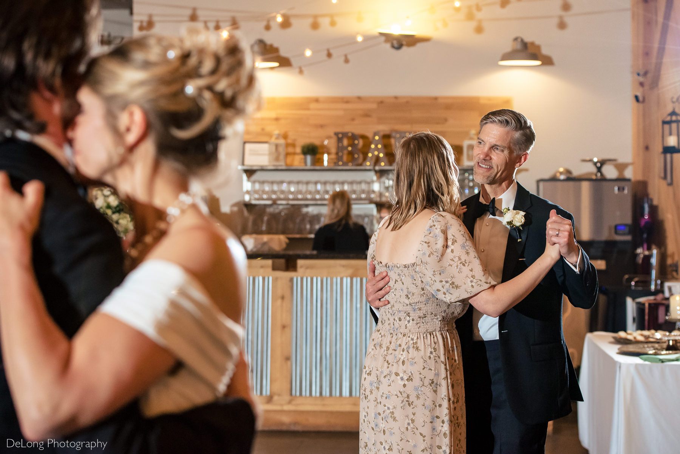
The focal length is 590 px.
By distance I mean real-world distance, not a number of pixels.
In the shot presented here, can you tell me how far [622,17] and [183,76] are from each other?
7.72m

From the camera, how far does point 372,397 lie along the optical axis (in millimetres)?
2137

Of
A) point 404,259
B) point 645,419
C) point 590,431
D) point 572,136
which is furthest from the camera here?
point 572,136

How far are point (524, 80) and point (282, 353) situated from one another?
15.6 feet

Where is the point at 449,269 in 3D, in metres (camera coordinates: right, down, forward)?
(0.37, 0.14, 1.98)

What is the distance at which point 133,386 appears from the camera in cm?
74

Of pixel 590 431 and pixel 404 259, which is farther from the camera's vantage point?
pixel 590 431

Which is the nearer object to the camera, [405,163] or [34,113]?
[34,113]

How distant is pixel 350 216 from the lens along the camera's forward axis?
19.7 feet

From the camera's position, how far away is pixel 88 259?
749 mm

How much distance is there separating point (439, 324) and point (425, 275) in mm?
206

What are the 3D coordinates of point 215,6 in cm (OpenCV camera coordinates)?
(-159, -281, 753)

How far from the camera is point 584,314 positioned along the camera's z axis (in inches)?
231

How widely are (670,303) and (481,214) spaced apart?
1.47 m

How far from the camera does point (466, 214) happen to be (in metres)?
2.45

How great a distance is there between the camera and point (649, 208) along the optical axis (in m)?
6.66

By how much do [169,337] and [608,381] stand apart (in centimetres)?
303

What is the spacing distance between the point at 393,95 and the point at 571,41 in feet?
7.41

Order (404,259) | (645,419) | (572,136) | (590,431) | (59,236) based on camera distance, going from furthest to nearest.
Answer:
(572,136) > (590,431) > (645,419) > (404,259) > (59,236)

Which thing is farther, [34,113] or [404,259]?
[404,259]

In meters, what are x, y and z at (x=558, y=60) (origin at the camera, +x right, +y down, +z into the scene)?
(2.67, -2.04, 7.23)

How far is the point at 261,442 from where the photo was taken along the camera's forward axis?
4.20 meters

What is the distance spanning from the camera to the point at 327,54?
7.45 meters
